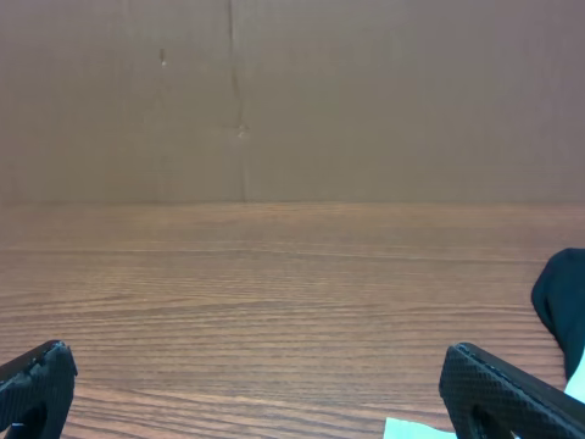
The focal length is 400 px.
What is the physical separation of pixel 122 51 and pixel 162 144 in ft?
0.466

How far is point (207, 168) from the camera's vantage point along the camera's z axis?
0.621 metres

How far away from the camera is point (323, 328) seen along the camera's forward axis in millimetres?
375

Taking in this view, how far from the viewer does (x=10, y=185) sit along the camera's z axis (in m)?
0.642

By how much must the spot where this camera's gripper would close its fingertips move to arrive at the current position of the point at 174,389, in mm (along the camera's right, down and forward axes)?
(-86, 102, 215)

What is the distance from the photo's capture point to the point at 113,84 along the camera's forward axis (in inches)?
22.06

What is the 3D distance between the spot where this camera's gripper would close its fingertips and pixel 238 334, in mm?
285

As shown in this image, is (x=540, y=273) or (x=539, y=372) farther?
(x=540, y=273)

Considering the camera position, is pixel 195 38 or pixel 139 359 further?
pixel 195 38

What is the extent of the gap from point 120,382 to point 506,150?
581mm

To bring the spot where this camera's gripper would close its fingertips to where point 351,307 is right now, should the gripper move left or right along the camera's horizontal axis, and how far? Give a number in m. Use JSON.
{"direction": "right", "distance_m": 0.067}

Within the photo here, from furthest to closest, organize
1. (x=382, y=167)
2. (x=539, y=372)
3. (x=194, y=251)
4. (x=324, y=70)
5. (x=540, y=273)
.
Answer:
1. (x=382, y=167)
2. (x=324, y=70)
3. (x=194, y=251)
4. (x=540, y=273)
5. (x=539, y=372)

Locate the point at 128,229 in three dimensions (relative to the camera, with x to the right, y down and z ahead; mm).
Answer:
(-241, 15, 562)

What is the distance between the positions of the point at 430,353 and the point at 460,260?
0.547 feet

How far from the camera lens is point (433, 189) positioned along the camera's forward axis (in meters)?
0.627

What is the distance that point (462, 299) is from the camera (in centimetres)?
41.6

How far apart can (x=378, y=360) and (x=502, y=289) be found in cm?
17.8

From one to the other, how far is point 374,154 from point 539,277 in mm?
267

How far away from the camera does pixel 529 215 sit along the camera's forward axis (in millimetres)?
587

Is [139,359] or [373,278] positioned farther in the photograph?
[373,278]

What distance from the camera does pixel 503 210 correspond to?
60.5 centimetres

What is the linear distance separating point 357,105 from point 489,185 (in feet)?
0.778

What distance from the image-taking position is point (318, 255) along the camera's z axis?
49.4cm

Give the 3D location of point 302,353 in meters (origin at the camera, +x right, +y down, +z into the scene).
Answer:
(0.008, 0.116, 0.347)

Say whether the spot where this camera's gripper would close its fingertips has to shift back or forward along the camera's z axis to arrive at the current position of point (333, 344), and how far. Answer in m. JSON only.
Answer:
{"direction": "forward", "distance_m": 0.262}

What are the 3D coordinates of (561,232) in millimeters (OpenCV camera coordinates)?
(346, 16, 541)

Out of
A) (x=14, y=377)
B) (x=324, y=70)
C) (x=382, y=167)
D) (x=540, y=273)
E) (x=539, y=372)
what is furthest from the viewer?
(x=382, y=167)
